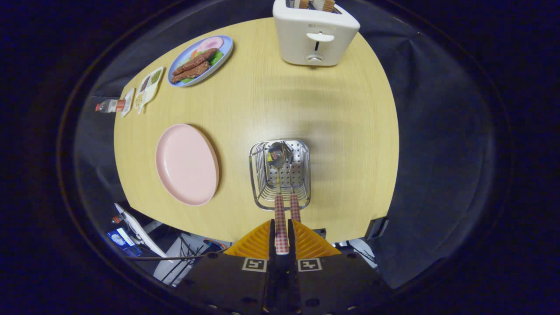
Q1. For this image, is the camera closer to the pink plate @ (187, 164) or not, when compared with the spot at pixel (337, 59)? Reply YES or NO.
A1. NO

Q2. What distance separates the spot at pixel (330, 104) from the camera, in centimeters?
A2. 25.2 centimeters

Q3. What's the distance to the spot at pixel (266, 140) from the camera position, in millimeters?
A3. 267 millimeters

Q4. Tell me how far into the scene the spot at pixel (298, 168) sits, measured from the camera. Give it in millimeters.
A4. 267 millimeters

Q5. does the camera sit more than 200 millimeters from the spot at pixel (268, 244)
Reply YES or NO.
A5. NO

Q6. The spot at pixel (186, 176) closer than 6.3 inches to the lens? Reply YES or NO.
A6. NO

